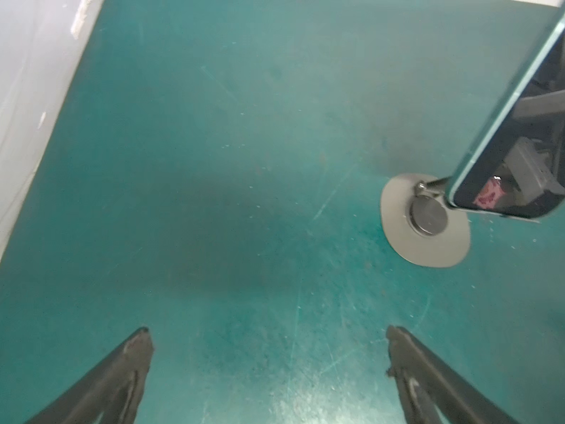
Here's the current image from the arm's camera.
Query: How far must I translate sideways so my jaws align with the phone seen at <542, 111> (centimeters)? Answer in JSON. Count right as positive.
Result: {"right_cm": 14.2}
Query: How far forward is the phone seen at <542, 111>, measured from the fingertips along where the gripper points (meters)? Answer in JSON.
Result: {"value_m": 0.068}
